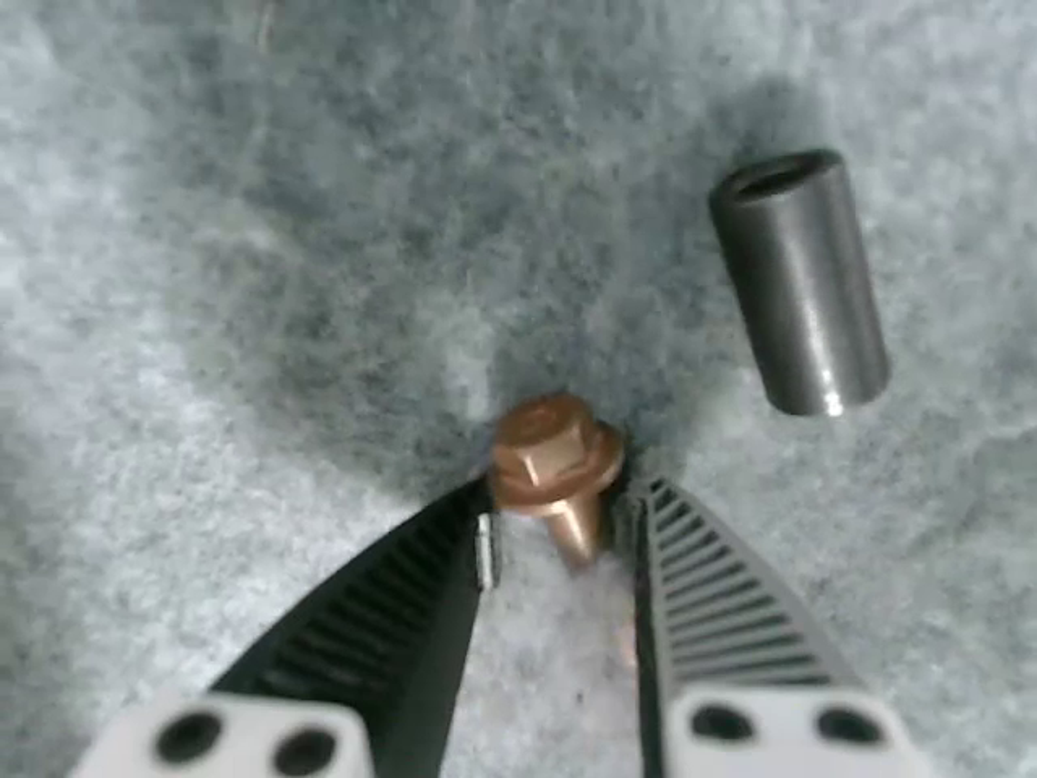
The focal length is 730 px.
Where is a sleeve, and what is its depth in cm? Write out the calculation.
Position in the image: (799, 282)
Edge pixels: (771, 159), (835, 416)
Size in the image = √((835 − 771)² + (416 − 159)²) = 265 px
Actual size ≈ 4.0 cm
Depth = focal length × actual size ÷ size in the image = 730 × 4.0 ÷ 265 = 11.0 cm
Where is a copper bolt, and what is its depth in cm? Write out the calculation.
Position in the image: (554, 457)
Edge pixels: (492, 457), (608, 487)
Size in the image = √((608 − 492)² + (487 − 457)²) = 120 px
Actual size ≈ 1.8 cm
Depth = focal length × actual size ÷ size in the image = 730 × 1.8 ÷ 120 = 10.9 cm
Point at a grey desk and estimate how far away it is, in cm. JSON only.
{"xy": [196, 323], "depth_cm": 10.0}
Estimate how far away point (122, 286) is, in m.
0.097
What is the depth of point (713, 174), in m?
0.103
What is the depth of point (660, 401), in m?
0.114
